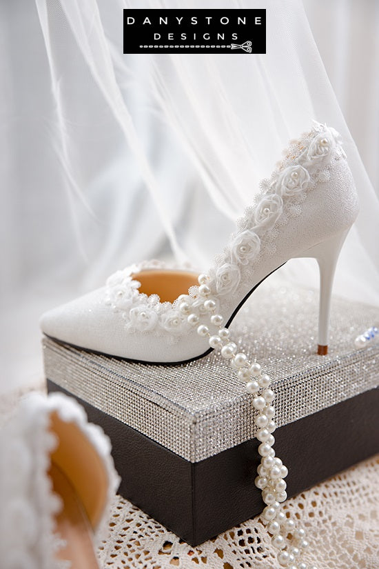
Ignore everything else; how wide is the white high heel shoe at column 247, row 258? The width of the white high heel shoe at column 247, row 258 is 9.2 cm.
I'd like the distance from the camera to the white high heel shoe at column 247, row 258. The distance from the camera to the white high heel shoe at column 247, row 258 is 61.7 cm.
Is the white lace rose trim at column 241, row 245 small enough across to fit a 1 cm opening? nope
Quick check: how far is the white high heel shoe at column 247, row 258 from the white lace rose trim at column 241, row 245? The distance of the white high heel shoe at column 247, row 258 from the white lace rose trim at column 241, row 245 is about 1.0 cm.
